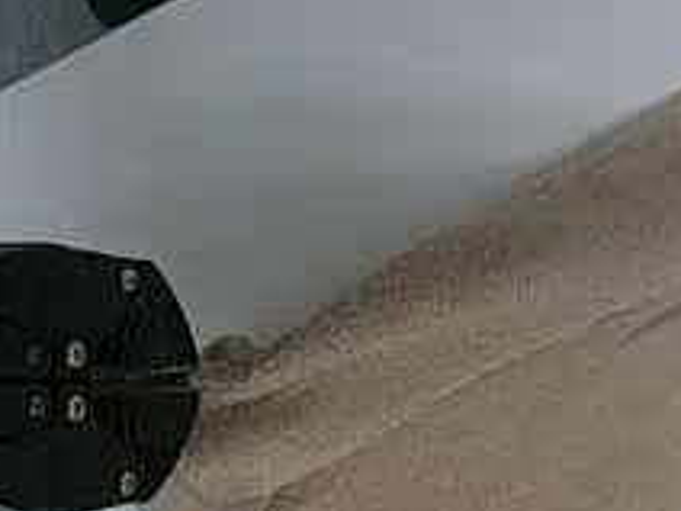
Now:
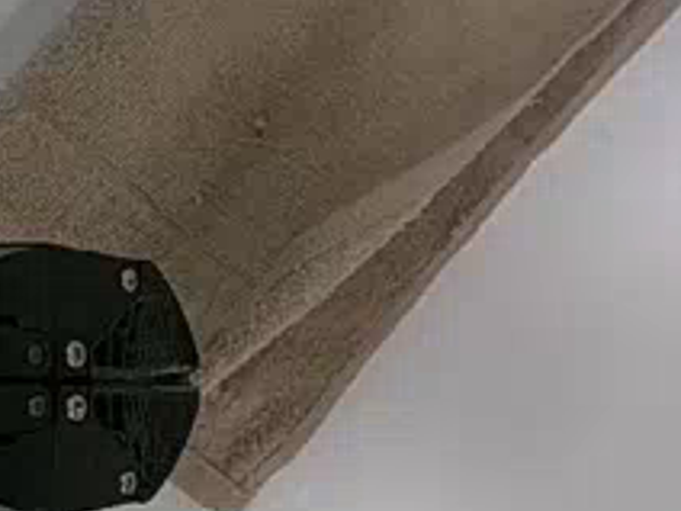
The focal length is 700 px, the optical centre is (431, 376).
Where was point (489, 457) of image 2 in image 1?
out of view
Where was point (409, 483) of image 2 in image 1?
out of view
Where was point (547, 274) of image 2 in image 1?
out of view
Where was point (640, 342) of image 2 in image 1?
out of view
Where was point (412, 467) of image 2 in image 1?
out of view
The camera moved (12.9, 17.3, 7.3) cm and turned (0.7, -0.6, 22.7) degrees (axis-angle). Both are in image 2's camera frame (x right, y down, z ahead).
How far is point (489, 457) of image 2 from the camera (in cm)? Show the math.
Same point in image 1: out of view, so can't triangulate
Depth: about 34.8 cm
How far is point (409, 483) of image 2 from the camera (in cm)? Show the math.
Same point in image 1: out of view, so can't triangulate
Depth: about 33.0 cm
